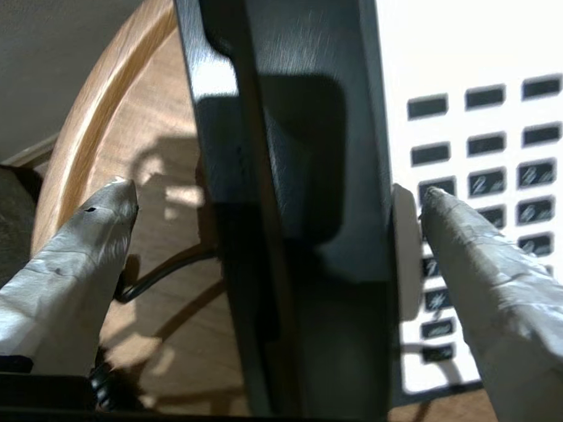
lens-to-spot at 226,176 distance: 15.5 cm
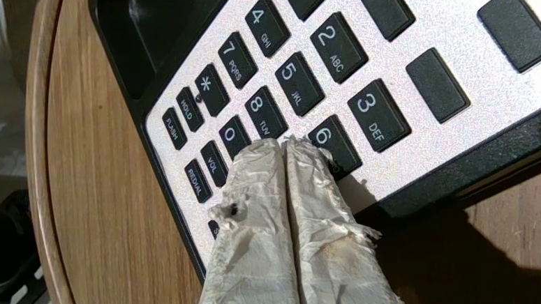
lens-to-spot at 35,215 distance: 29.7 cm
